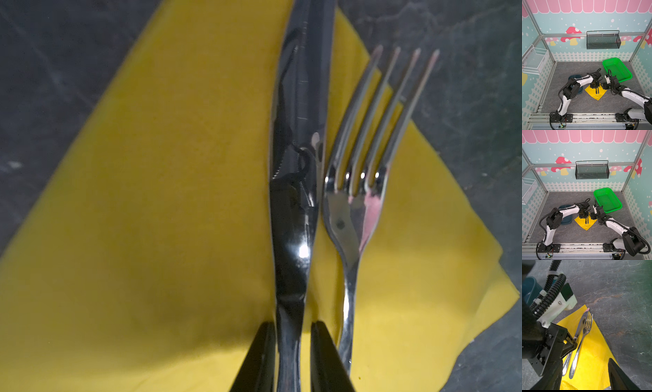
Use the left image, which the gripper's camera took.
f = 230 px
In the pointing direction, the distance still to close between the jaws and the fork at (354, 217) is 0.009 m.
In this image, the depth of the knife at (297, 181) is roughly 0.072 m.
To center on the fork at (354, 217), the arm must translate right.
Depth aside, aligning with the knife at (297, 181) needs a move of 0.003 m to the right and 0.061 m up.
